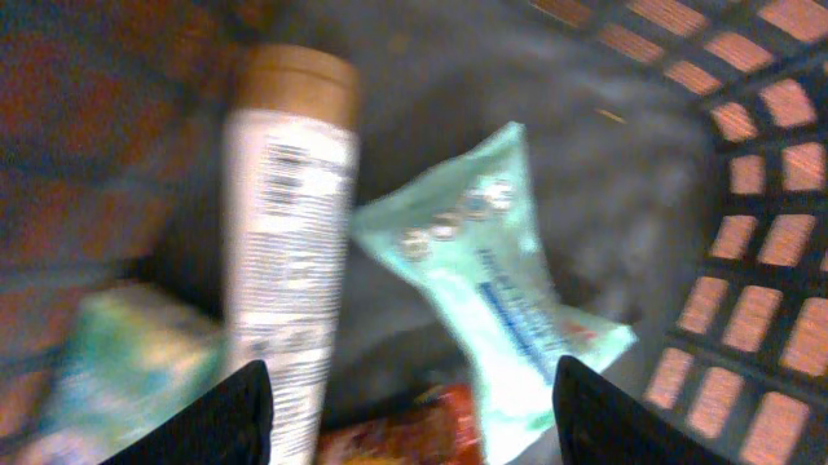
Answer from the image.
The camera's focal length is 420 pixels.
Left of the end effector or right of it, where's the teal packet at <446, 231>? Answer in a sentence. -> Aligning the TCP with the teal packet at <446, 231> requires a shift to the right.
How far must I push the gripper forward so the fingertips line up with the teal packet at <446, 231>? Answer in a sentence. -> The forward distance from the fingertips along the gripper's pointing direction to the teal packet at <446, 231> is 7.8 cm.
